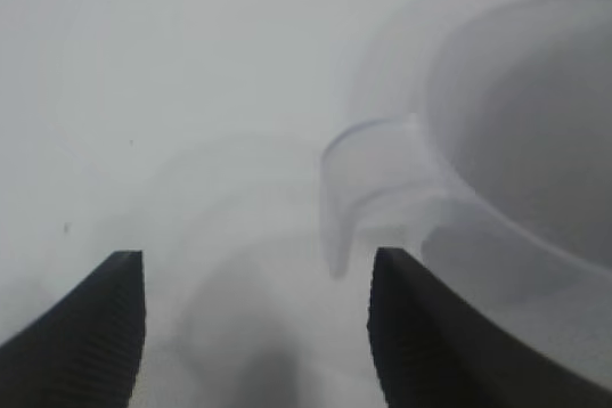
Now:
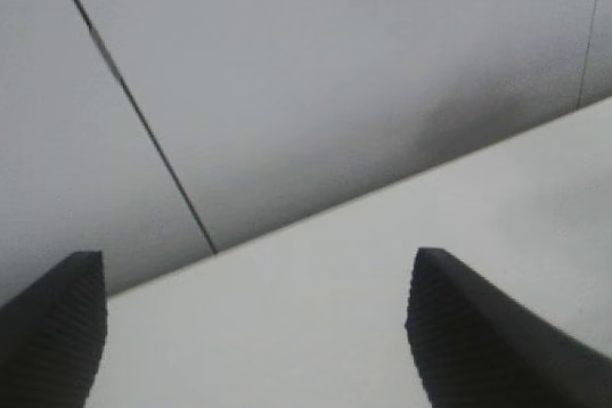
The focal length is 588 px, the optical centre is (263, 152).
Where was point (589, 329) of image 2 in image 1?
out of view
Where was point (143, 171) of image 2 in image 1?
out of view
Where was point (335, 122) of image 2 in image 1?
out of view
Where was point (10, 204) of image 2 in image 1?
out of view
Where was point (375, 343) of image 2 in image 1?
out of view
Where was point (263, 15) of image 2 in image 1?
out of view
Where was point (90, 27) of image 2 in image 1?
out of view
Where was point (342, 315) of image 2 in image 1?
out of view
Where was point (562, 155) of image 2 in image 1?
out of view
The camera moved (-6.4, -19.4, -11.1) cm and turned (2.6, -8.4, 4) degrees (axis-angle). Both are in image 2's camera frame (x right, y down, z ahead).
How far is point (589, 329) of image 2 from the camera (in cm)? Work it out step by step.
Match in image 1: out of view, so can't triangulate
Depth by eye ≈ 38.0 cm
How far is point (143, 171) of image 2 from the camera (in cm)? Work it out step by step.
Match in image 1: out of view, so can't triangulate
Depth by eye ≈ 50.0 cm
